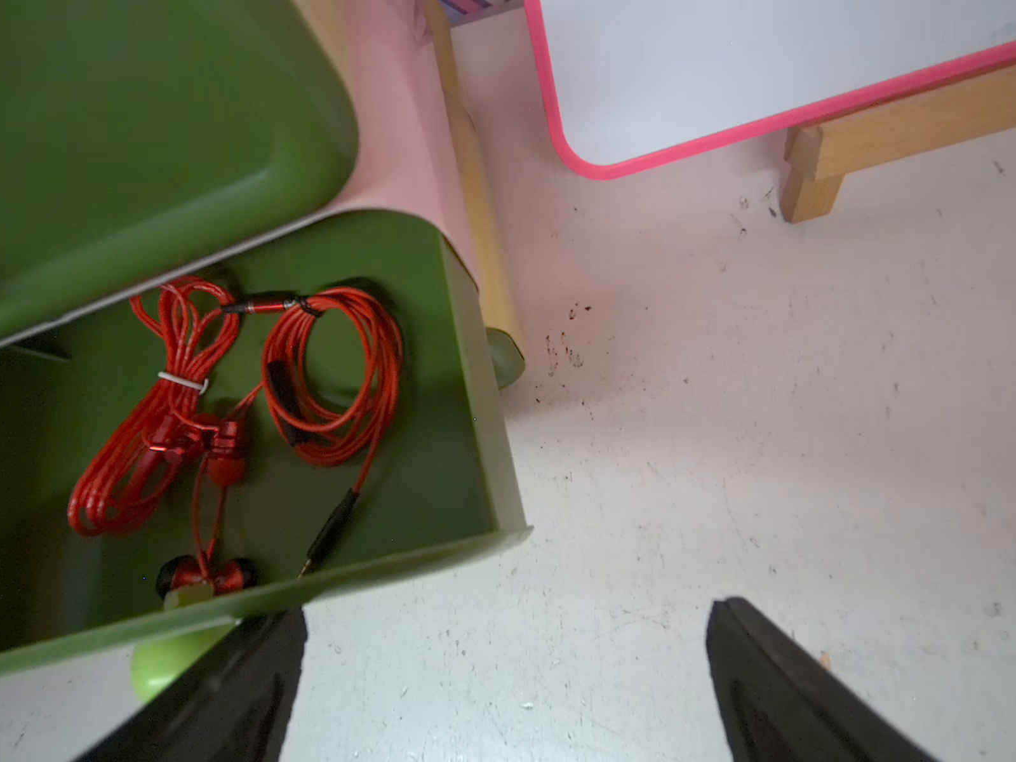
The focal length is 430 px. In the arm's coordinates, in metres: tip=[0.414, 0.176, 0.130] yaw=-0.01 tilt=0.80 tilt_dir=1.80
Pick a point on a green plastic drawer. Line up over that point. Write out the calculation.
Green plastic drawer: at (36, 594)
Spot straight below the gripper: (574, 572)
Offset right in the picture: about -0.192 m
Offset up in the picture: about -0.004 m
Picture right, in the arm's axes = (cos(yaw), sin(yaw)) = (cos(-0.01), sin(-0.01)) = (1.000, -0.010)
Picture up, in the arm's axes = (-sin(yaw), cos(yaw)) = (0.010, 1.000)
Move = offset right * picture right + offset up * picture up = -0.192 * (1.000, -0.010) + (-0.004) * (0.010, 1.000) = (-0.192, -0.002) m
New position = tip + move = (0.414, 0.176) + (-0.192, -0.002) = (0.222, 0.174) m
Distance to move = sqrt((-0.192)^2 + (-0.002)^2) = 0.192 m
Lined up to begin with (within 0.02 m)? 0.192 >= 0.02, so no
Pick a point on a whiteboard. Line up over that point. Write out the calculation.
Whiteboard: at (667, 80)
Spot straight below the gripper: (574, 572)
Offset right in the picture: about 0.053 m
Offset up in the picture: about 0.178 m
Picture right, in the arm's axes = (cos(yaw), sin(yaw)) = (cos(-0.01), sin(-0.01)) = (1.000, -0.010)
Picture up, in the arm's axes = (-sin(yaw), cos(yaw)) = (0.010, 1.000)
Move = offset right * picture right + offset up * picture up = 0.053 * (1.000, -0.010) + 0.178 * (0.010, 1.000) = (0.055, 0.177) m
New position = tip + move = (0.414, 0.176) + (0.055, 0.177) = (0.469, 0.353) m
Distance to move = sqrt(0.055^2 + 0.177^2) = 0.185 m
Lined up to begin with (within 0.02 m)? 0.185 >= 0.02, so no
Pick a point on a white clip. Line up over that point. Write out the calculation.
White clip: at (176, 379)
Spot straight below the gripper: (574, 572)
Offset right in the picture: about -0.143 m
Offset up in the picture: about 0.071 m
Picture right, in the arm's axes = (cos(yaw), sin(yaw)) = (cos(-0.01), sin(-0.01)) = (1.000, -0.010)
Picture up, in the arm's axes = (-sin(yaw), cos(yaw)) = (0.010, 1.000)
Move = offset right * picture right + offset up * picture up = -0.143 * (1.000, -0.010) + 0.071 * (0.010, 1.000) = (-0.142, 0.072) m
New position = tip + move = (0.414, 0.176) + (-0.142, 0.072) = (0.272, 0.248) m
Distance to move = sqrt((-0.142)^2 + 0.072^2) = 0.159 m
Lined up to begin with (within 0.02 m)? 0.159 >= 0.02, so no
